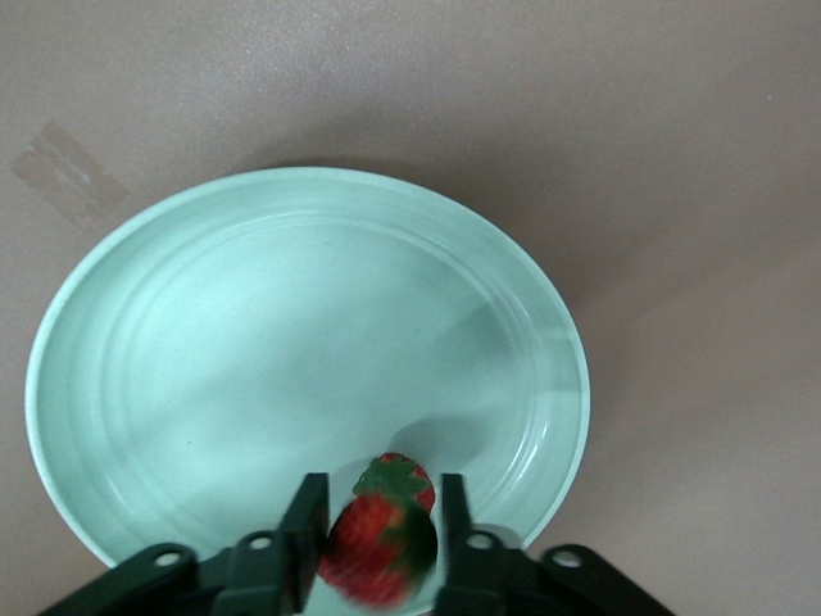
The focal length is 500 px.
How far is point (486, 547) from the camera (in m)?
0.114
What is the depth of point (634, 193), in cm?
18.5
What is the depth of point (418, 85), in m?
0.164
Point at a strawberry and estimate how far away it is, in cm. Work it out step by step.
Location: (380, 544)
Edge pixels: (342, 510), (435, 560)
Size in the image = √((435 - 342)² + (560 - 510)²) = 106 px
Physical size ≈ 3.1 cm
Distance from the camera = focal length × physical size / size in the image = 500 × 3.1 / 106 = 14.6 cm
